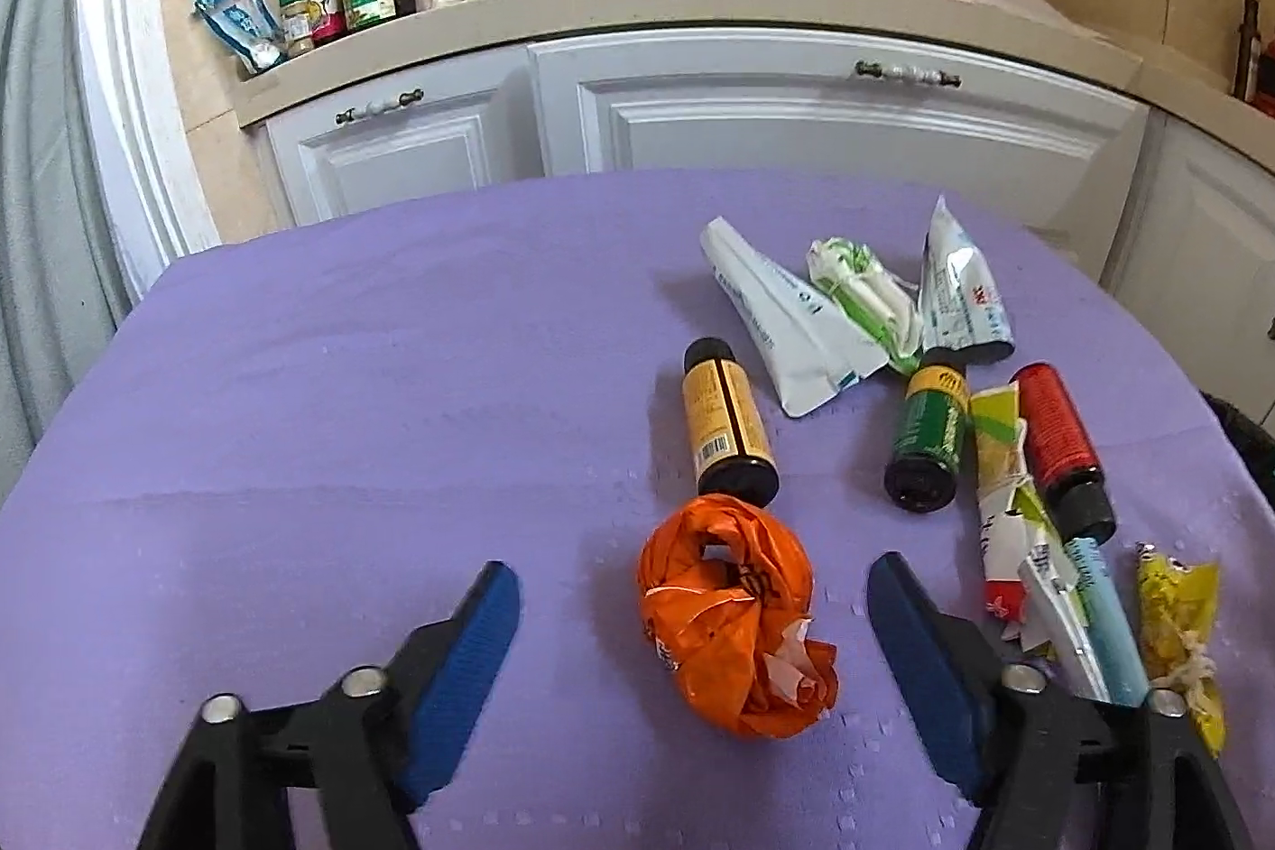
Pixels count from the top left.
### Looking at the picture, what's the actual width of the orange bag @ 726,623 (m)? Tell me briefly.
The orange bag @ 726,623 is roughly 0.038 m across.

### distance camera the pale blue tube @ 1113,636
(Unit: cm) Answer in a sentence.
The estimated depth of the pale blue tube @ 1113,636 from the camera is 10.9 cm.

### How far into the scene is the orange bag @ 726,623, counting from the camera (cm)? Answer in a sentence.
From the lens, the orange bag @ 726,623 is about 11.1 cm away.

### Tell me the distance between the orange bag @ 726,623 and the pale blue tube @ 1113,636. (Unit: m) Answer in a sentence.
The actual distance between the orange bag @ 726,623 and the pale blue tube @ 1113,636 is close to 0.107 m.

